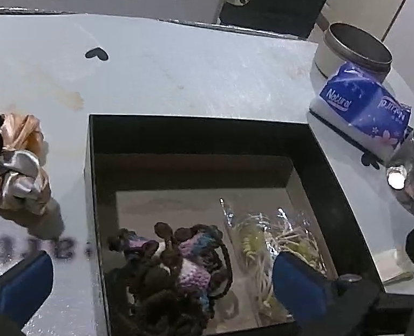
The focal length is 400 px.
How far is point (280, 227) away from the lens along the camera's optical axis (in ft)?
1.193

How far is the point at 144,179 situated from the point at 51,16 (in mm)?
298

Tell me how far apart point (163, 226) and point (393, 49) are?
1949mm

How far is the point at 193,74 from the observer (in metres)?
0.484

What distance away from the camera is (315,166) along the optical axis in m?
0.354

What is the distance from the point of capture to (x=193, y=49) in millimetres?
521

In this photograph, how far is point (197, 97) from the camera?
1.502 ft

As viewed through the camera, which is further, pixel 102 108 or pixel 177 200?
pixel 102 108

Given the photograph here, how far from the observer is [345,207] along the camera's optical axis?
31.4cm

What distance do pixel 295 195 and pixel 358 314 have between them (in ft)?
0.993

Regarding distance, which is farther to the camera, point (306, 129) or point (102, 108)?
point (102, 108)

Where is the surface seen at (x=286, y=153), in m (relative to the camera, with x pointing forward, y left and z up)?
(0.382, -0.077, 0.014)

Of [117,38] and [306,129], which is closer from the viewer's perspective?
[306,129]

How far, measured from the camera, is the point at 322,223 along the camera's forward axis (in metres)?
0.343

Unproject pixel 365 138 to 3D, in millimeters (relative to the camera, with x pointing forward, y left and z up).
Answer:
(467, -196, 36)

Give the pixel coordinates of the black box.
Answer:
(99, 202)

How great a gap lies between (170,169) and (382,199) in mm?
252

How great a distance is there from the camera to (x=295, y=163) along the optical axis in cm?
38.2
